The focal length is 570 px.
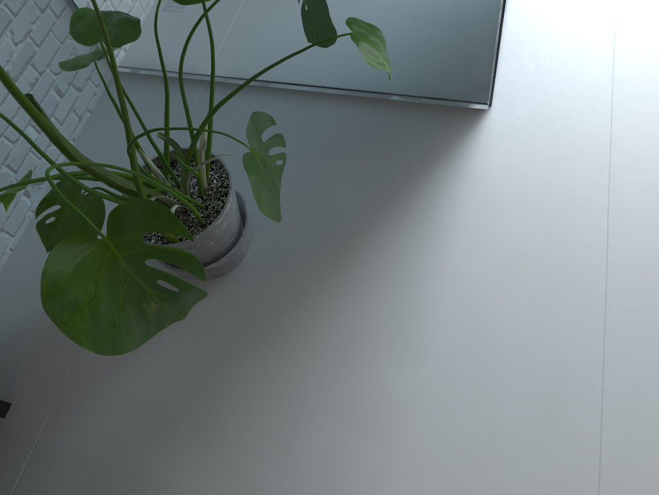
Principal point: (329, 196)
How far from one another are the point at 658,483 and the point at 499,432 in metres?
0.34

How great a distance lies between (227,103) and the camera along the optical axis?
6.59 feet

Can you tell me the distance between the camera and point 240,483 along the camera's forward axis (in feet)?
4.51

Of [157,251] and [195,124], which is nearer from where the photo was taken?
[157,251]

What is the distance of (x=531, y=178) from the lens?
5.48ft

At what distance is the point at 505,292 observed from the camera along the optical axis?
4.96 feet

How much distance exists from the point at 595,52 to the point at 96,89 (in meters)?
1.75

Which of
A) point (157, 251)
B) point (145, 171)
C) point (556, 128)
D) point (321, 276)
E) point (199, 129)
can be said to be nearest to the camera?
point (157, 251)

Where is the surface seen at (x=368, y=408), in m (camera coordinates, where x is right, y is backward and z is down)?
(0.10, -1.42, 0.53)

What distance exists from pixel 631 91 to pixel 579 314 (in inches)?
30.2

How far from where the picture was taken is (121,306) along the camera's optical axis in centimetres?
85

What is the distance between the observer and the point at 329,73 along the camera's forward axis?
6.16 feet

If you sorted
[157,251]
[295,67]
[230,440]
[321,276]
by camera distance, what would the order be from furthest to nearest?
[295,67] → [321,276] → [230,440] → [157,251]

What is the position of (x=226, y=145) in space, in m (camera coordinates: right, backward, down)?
(-0.35, -1.91, -0.17)

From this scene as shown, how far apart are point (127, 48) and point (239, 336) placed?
1.14m

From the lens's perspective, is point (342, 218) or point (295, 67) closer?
point (342, 218)

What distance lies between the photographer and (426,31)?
1.61 m

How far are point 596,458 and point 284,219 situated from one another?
101cm

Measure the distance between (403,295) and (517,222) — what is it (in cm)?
39

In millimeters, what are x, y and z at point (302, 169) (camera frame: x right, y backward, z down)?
(-85, -1814, -86)

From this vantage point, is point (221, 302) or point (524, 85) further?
point (524, 85)

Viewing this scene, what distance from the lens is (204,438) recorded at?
1441 millimetres

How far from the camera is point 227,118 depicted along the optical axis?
6.47 ft
